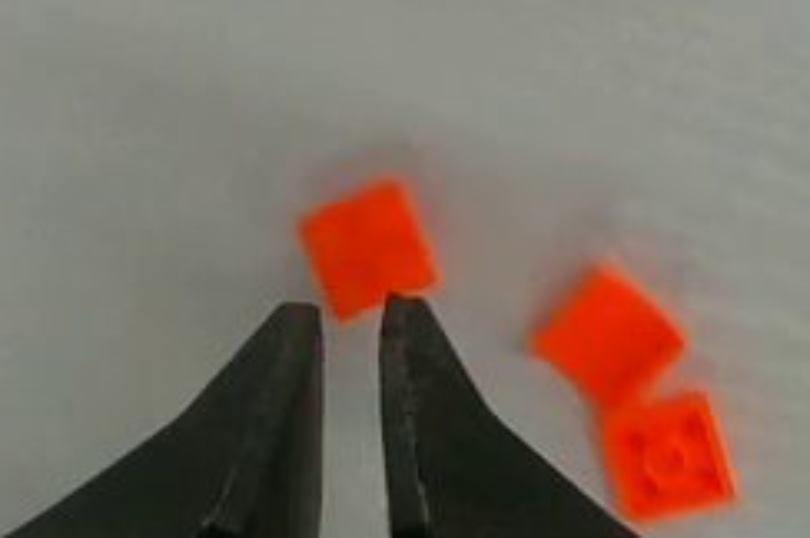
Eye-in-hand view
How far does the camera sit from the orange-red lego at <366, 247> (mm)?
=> 189 millimeters
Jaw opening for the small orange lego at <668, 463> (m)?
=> 0.016 meters
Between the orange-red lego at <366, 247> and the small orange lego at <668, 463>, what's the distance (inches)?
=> 2.1 inches
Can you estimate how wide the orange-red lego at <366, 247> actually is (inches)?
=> 0.6 inches
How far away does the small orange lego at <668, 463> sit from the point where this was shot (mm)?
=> 185 millimeters
